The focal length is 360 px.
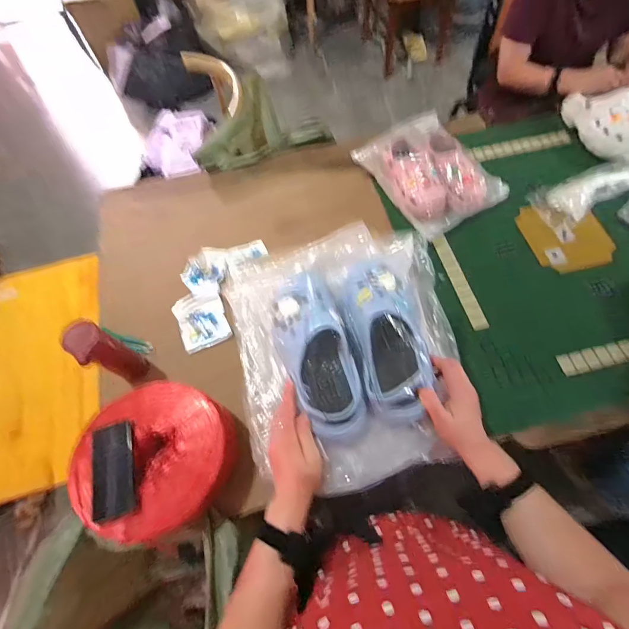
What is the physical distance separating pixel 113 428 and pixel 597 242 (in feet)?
4.264

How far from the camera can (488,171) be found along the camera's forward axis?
3.477ft

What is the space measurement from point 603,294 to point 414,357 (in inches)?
30.29

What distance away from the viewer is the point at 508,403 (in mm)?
829

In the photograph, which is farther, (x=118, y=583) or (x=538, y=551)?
(x=118, y=583)

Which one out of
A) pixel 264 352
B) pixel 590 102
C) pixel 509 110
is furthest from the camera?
pixel 509 110

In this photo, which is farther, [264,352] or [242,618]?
[264,352]

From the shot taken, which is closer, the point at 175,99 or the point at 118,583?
the point at 118,583

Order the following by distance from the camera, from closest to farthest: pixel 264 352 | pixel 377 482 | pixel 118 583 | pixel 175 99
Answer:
pixel 377 482
pixel 264 352
pixel 118 583
pixel 175 99

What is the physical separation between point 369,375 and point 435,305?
200 mm

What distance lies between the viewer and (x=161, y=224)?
117.1 cm

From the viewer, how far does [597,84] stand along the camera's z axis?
44.28 inches

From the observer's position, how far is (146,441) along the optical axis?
681 millimetres

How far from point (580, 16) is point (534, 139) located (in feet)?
1.752

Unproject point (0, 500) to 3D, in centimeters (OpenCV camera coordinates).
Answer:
(-67.2, 39.9, 77.6)

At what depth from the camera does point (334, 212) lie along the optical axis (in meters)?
1.249

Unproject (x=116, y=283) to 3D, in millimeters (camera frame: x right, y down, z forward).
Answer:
(-625, -98, 1139)

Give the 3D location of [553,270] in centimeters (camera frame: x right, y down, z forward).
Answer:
(64.3, -11.9, 97.4)

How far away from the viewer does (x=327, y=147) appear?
1.201m

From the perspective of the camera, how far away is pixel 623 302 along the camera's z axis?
3.018 ft

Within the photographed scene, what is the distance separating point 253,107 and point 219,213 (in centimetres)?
39.9

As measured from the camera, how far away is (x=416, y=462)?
0.512 meters

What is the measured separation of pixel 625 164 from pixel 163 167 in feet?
5.064
